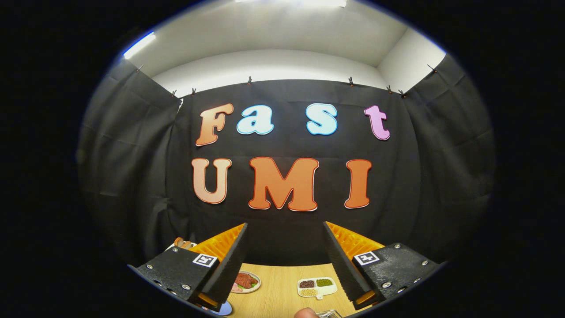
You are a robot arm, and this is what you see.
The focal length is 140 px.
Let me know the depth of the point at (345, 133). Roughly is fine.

0.76 m

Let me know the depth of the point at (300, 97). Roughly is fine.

0.84 m

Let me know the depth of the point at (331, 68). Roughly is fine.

0.95 m

